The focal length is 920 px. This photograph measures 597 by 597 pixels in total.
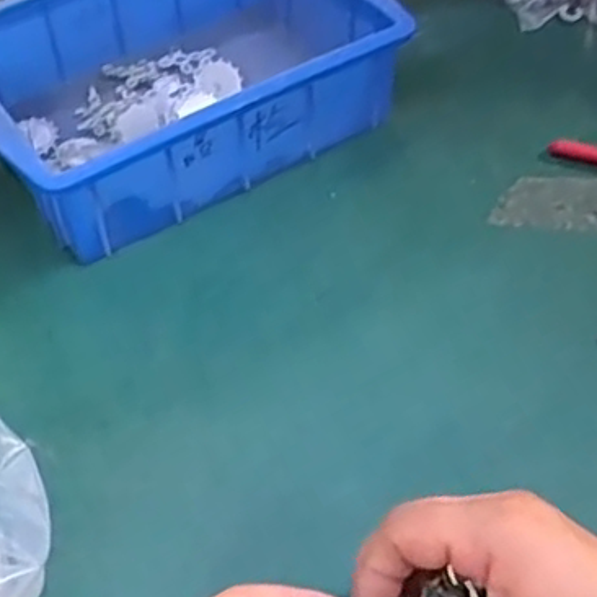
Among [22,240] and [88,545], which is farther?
[22,240]

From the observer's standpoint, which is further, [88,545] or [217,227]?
[217,227]

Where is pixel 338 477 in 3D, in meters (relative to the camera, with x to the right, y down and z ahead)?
(0.018, 0.084, 0.432)

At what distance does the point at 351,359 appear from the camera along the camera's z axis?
18.46 inches

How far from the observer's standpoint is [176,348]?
47.4 cm

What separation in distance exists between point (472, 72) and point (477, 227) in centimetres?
14.2

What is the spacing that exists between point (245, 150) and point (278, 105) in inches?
1.27

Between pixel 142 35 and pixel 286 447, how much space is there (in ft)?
1.074

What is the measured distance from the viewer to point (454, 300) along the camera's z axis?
49.2cm

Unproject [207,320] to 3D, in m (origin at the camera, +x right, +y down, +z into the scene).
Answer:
(-0.048, 0.012, 0.485)

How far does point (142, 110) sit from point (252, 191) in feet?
0.314

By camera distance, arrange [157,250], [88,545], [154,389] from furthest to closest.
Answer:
[157,250], [154,389], [88,545]

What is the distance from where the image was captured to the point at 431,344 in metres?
0.475

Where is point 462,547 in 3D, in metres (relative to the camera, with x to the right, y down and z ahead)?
(0.055, 0.084, 0.313)

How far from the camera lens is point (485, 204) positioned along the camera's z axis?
543mm

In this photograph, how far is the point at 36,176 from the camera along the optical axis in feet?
1.536

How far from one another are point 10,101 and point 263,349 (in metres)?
0.252

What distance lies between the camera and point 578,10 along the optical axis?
0.635m

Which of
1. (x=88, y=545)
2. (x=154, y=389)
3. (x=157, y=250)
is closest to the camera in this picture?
(x=88, y=545)

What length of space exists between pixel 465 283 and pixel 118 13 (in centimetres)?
29.4

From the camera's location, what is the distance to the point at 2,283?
50.2cm

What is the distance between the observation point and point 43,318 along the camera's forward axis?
0.487m

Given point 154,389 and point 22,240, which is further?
point 22,240
